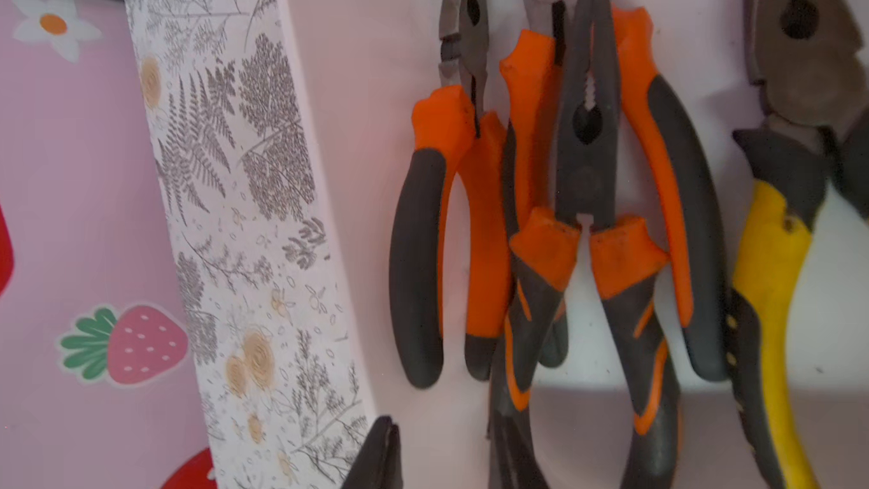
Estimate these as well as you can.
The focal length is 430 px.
Which way is the pliers near 829,131, left or right of the gripper jaws?
a: left
b: right
b: right
Can you tell how far the pliers near 829,131 is from the camera?
a: 3.6 cm
b: 10.0 cm
c: 6.0 cm
b: 10.0 cm
